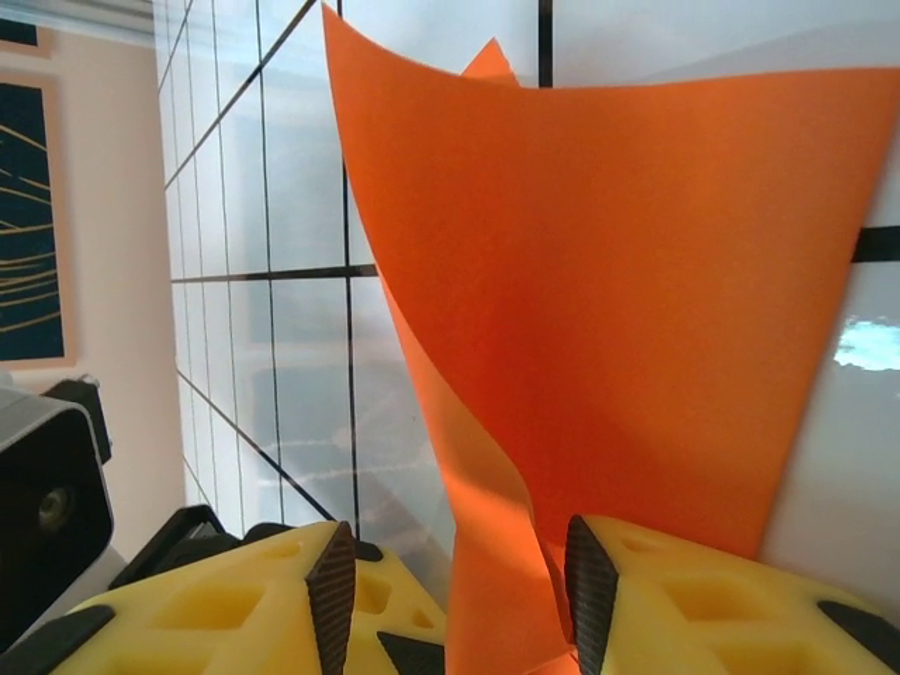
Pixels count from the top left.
Along the gripper's pointing direction, how far is the fingertip plane from the orange paper @ (613, 263)?
Answer:
0.019 m
Work out how much the end effector should move sideways and vertically to point at the orange paper @ (613, 263).
Answer:
0.025 m to the right and 0.043 m up
